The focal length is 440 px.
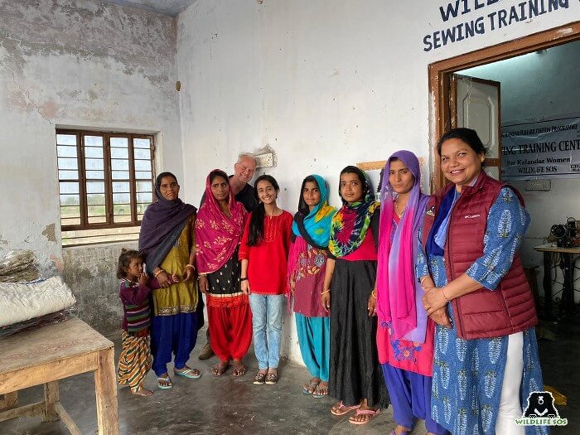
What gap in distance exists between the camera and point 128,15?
4.55 meters

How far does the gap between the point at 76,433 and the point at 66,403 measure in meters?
0.81

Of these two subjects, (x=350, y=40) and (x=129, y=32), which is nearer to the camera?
(x=350, y=40)

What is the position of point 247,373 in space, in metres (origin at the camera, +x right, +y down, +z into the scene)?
(-0.32, 1.18, 3.31)

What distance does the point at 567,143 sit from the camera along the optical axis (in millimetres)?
4543

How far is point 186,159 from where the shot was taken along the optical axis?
191 inches

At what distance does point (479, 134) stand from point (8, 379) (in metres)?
2.54

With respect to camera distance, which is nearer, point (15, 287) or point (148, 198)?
point (15, 287)

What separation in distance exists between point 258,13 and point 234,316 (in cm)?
248

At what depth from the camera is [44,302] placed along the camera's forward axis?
179cm

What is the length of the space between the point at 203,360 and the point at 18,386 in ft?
7.33

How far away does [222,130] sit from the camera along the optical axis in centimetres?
418

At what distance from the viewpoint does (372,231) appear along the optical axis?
8.02 feet

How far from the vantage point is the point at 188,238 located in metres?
3.36

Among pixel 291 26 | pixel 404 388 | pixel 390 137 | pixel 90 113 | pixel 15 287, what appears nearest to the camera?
pixel 15 287

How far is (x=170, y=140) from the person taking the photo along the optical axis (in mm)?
4820

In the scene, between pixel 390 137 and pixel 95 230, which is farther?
pixel 95 230

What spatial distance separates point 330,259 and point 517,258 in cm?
111

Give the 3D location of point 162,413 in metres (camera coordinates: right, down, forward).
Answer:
(-0.79, 1.22, 2.72)

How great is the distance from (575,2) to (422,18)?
77 centimetres

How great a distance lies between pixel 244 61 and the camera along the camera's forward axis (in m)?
3.83

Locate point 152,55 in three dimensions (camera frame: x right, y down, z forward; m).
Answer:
(-1.48, -1.75, 4.68)

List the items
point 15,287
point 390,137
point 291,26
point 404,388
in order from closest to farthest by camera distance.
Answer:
point 15,287 < point 404,388 < point 390,137 < point 291,26
